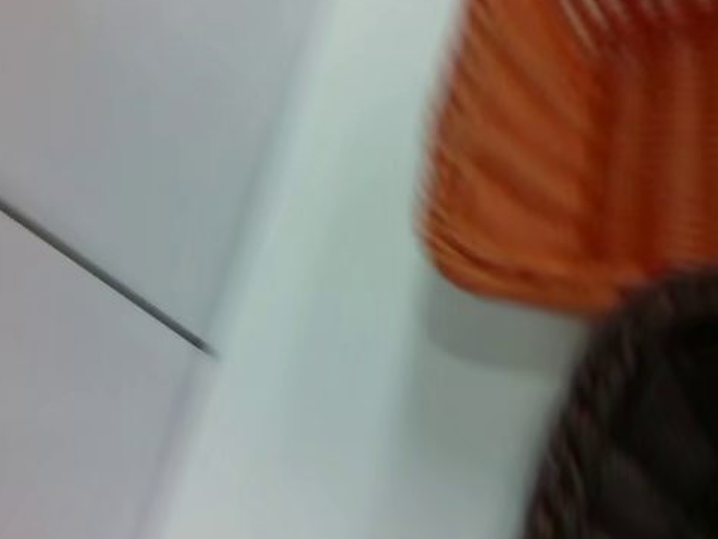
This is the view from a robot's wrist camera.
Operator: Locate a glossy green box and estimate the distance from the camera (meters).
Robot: No glossy green box in this image.
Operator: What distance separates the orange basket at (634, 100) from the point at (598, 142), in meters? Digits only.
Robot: 0.025
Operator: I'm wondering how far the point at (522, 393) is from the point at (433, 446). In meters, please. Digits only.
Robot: 0.044
